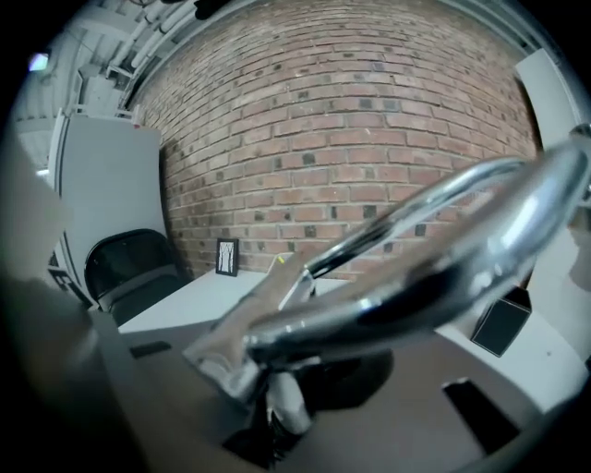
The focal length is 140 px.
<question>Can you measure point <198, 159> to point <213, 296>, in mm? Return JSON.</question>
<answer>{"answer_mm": 578}</answer>
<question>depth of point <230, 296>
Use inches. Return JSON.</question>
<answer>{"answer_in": 15.8}</answer>
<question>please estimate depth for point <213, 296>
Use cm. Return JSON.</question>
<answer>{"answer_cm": 39.7}</answer>
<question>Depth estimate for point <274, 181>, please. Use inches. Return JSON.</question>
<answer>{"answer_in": 17.6}</answer>
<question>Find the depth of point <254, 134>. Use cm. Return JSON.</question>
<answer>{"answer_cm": 42.0}</answer>
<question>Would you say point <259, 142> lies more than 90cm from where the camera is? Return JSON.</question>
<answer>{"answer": false}</answer>
